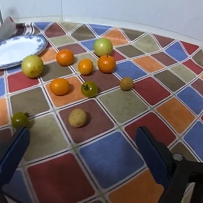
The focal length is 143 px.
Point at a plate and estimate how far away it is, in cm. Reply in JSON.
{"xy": [11, 53], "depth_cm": 39.8}
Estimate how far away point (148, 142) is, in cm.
8.5
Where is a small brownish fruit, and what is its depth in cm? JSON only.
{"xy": [126, 83], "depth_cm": 26.1}
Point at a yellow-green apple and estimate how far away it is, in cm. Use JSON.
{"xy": [32, 66], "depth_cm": 27.6}
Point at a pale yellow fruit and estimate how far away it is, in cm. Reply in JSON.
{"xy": [78, 117], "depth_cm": 20.1}
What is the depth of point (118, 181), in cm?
14.8
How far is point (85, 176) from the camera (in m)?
0.154
